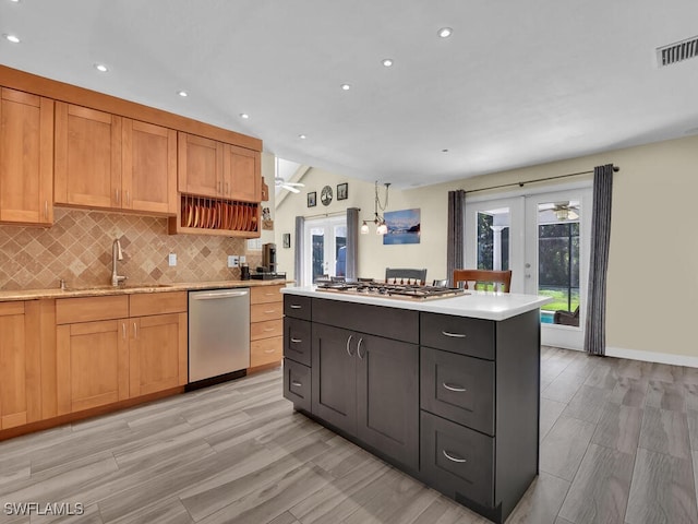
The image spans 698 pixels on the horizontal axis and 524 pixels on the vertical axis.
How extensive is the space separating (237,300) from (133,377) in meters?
1.00

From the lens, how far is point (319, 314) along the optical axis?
7.38ft

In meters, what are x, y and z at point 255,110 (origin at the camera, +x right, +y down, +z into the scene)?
(-0.88, -1.43, 3.21)

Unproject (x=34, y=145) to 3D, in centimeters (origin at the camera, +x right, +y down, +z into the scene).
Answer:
(-225, -83, 242)

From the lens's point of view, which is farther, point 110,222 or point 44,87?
point 110,222

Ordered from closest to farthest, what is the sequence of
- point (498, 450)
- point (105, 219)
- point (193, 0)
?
point (498, 450) < point (193, 0) < point (105, 219)

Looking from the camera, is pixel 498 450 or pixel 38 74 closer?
pixel 498 450

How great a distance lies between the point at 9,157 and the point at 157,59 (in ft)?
3.99

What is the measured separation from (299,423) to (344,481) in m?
0.73

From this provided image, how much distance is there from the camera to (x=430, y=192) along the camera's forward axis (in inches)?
239

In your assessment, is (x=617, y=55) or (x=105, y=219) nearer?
(x=617, y=55)

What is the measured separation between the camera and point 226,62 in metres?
2.43

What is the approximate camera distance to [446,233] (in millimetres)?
5777

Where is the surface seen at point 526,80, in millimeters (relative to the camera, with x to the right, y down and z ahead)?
(1356, -1389, 2588)

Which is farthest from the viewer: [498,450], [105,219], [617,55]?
[105,219]

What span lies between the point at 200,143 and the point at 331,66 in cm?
156

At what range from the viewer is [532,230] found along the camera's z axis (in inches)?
191

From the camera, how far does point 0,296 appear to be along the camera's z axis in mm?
2139

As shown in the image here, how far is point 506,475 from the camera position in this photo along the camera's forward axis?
1511mm

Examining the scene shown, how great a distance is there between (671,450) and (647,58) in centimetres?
253

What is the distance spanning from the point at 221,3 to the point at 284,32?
1.24 feet

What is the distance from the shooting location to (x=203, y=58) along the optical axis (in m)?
2.37

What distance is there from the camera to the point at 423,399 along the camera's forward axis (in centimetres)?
166
